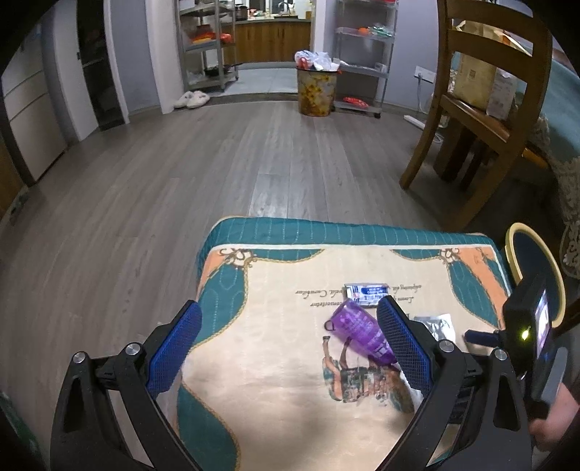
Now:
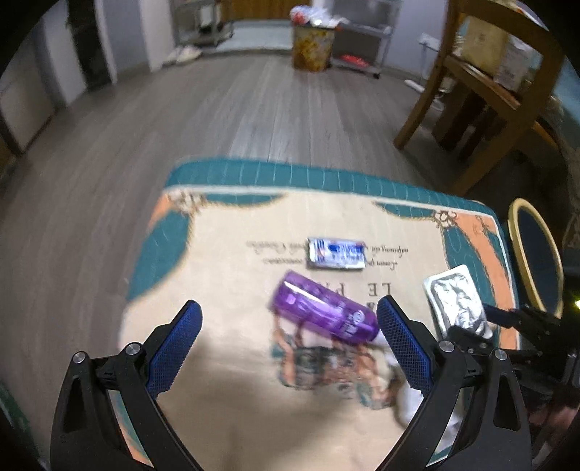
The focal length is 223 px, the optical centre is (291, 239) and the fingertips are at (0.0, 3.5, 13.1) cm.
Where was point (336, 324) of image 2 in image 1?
[372, 348]
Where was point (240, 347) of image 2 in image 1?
[297, 372]
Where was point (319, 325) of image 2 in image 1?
[359, 350]
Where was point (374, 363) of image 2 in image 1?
[399, 375]
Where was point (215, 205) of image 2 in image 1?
[264, 260]
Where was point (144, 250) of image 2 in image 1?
[203, 299]
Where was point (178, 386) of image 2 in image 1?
[247, 409]
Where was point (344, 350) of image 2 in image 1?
[379, 367]
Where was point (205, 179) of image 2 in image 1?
[253, 237]
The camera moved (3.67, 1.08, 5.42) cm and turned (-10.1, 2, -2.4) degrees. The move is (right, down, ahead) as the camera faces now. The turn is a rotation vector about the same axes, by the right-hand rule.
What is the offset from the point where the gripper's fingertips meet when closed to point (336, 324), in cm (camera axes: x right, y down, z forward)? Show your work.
Match in image 1: (372, 348)
Lens distortion: too large to triangulate
Depth by eye ≈ 16.1 cm
Right of the camera ≈ 3.5 cm
Down from the camera ≈ 6.6 cm
From the fingertips = (right, down, depth) - fingertips = (3.5, 6.6, 16.1) - (0.0, 3.5, 13.1) = (3.5, 3.1, 3.0) cm
Would the fingertips close on that exact spot? no
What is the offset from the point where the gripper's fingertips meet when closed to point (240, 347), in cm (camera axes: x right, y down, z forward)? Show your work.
Match in image 1: (297, 372)
Lens distortion: too large to triangulate
Depth by eye ≈ 16.6 cm
Right of the camera ≈ -4.2 cm
Down from the camera ≈ 9.0 cm
From the fingertips = (right, down, depth) - fingertips = (-4.2, 9.0, 16.6) - (0.0, 3.5, 13.1) = (-4.2, 5.5, 3.5) cm
Would the fingertips close on that exact spot? no
